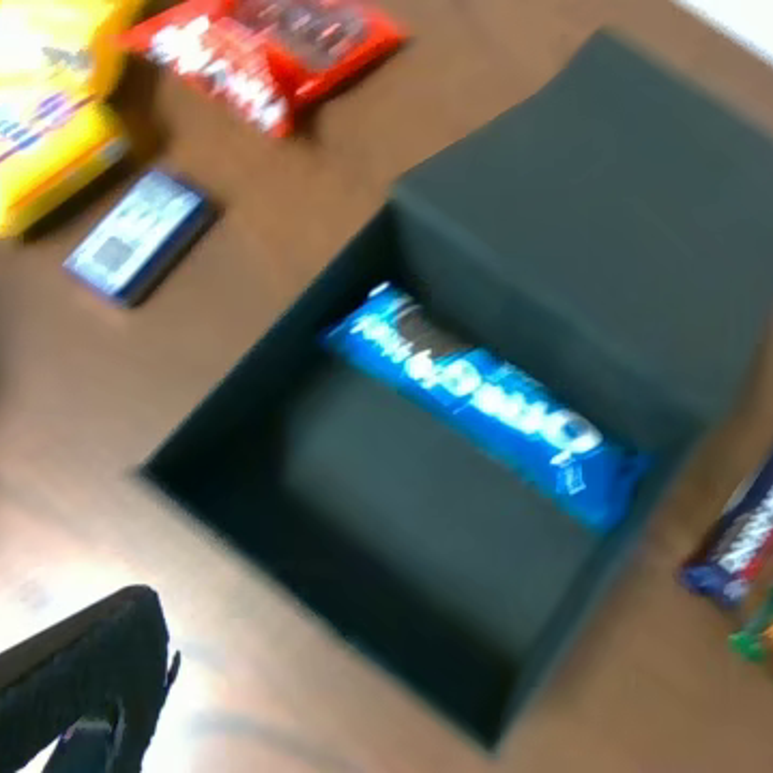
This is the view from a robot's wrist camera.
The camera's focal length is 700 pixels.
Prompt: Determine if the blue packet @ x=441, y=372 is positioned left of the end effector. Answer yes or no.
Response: Yes

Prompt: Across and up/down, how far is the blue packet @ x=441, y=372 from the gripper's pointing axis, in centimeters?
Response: The gripper should go 2.9 cm to the left and 7.5 cm down.

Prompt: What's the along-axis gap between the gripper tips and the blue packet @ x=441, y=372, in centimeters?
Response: About 26.2 cm along the axis.

